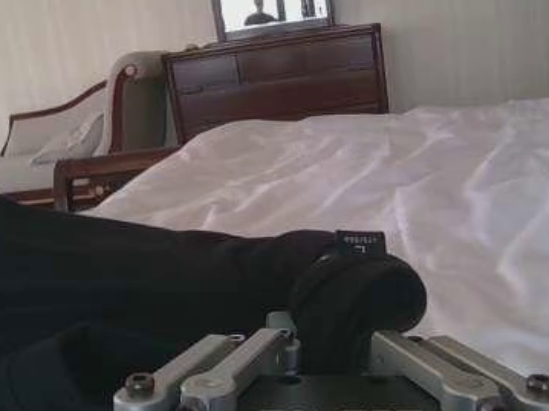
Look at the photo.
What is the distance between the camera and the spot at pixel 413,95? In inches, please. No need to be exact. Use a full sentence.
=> In camera coordinates, the spot at pixel 413,95 has a depth of 141in.
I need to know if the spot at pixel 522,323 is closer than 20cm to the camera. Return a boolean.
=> False
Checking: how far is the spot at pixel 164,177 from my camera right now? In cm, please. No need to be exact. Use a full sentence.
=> The range from the camera to the spot at pixel 164,177 is 107cm.
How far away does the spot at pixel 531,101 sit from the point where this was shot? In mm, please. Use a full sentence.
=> The spot at pixel 531,101 has a depth from the camera of 1629mm.
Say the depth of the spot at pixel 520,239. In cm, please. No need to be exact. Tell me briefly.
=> The spot at pixel 520,239 is at a depth of 60cm.
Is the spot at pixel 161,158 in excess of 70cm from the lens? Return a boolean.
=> True
